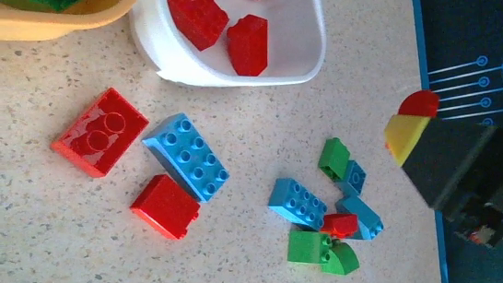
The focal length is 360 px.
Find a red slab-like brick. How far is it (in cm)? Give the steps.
Position in the image: (101, 135)
Edges: (74, 163), (129, 104)
Span in the image = √((129 − 74)² + (163 − 104)²) = 81 px
Physical span ≈ 5.0 cm
Distance from the camera = focal length × physical span ÷ span in the image = 360 × 5.0 ÷ 81 = 22.2 cm
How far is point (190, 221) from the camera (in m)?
0.27
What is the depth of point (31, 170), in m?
0.21
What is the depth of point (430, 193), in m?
0.22
